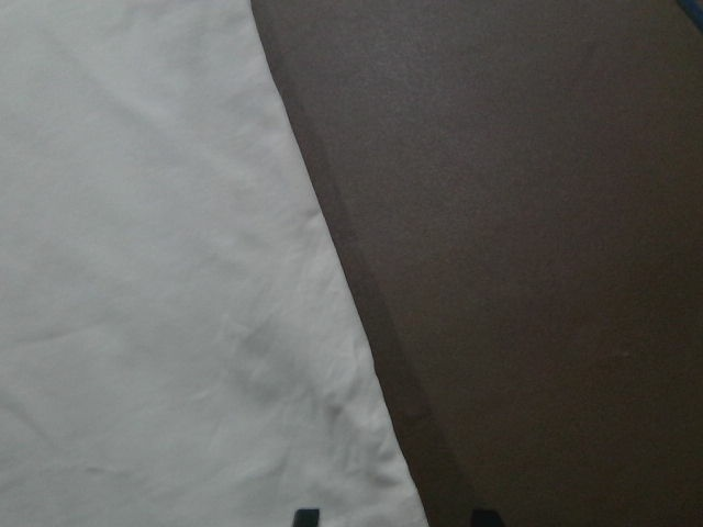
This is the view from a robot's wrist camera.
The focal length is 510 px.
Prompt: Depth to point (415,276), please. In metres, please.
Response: about 0.187 m

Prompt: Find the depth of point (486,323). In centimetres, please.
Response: about 17.8 cm

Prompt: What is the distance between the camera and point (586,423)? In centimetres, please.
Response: about 16.4 cm

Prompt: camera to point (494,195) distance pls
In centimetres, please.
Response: about 19.4 cm

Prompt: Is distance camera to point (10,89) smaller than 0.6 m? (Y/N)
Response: Y

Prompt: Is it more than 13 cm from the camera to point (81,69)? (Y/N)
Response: Y

